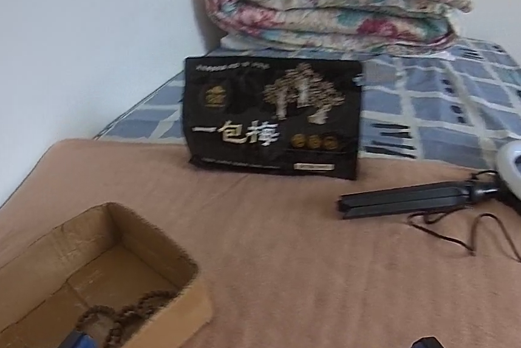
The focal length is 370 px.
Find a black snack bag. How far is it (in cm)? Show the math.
Pixel: (251, 111)
Edges: (268, 172), (274, 57)
Size in the image = sqrt((274 - 268)^2 + (172 - 57)^2) = 115 px
Physical size: about 14.7 cm
Depth = focal length * physical size / size in the image = 370 * 14.7 / 115 = 47.3 cm
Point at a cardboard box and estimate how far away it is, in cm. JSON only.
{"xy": [105, 257], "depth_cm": 39.7}
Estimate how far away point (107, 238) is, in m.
0.40
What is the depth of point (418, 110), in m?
0.65
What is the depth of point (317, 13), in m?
0.91
